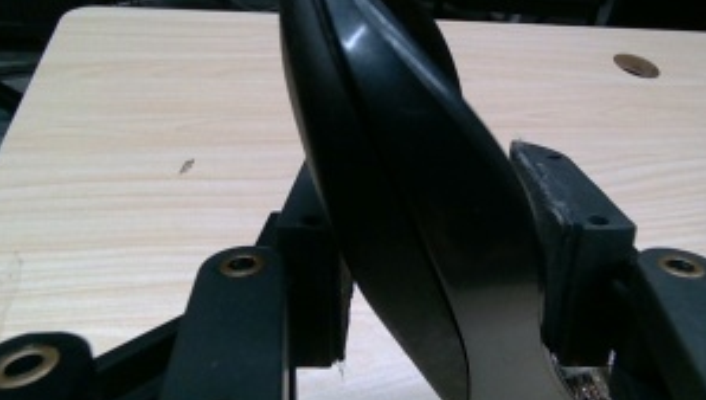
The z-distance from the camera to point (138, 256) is 29.3 cm.
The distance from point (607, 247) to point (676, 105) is 48.7 cm.
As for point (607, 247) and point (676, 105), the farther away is point (676, 105).
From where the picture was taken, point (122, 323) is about 26.3 cm away.
